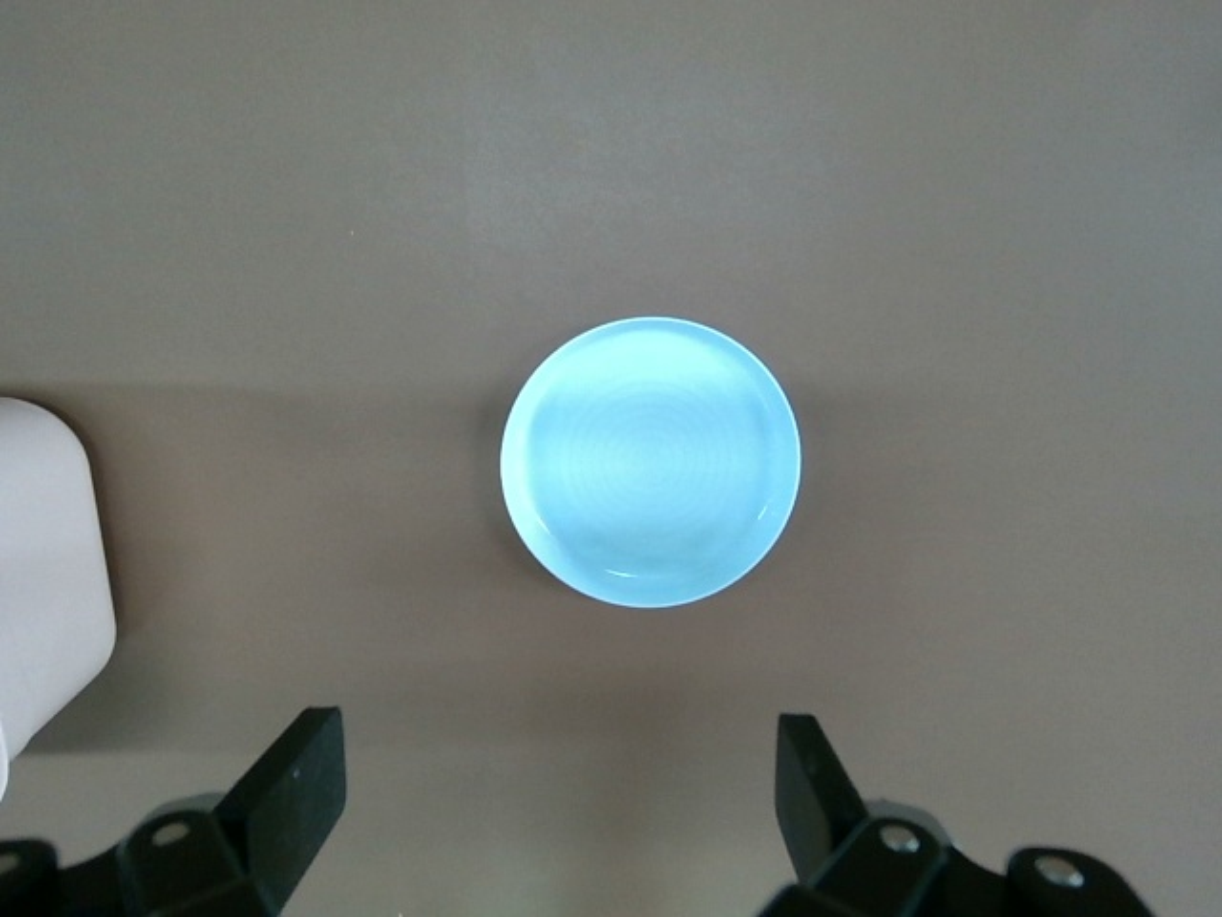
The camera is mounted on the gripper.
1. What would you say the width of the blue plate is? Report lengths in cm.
18.5cm
